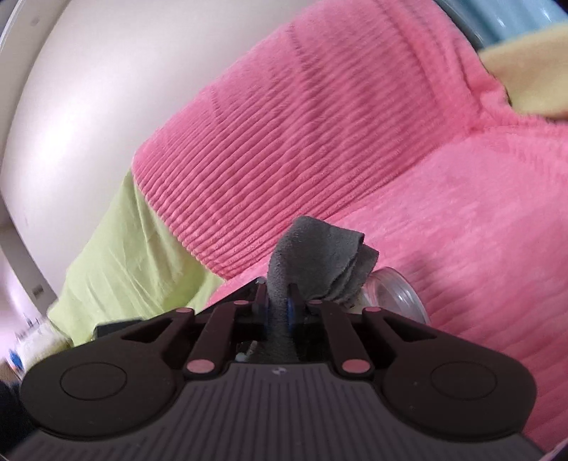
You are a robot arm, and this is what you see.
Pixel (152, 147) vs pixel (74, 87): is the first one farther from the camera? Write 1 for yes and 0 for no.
0

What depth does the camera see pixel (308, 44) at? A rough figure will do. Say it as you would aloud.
Forty-five centimetres.

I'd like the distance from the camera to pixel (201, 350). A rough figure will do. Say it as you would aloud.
Six centimetres.

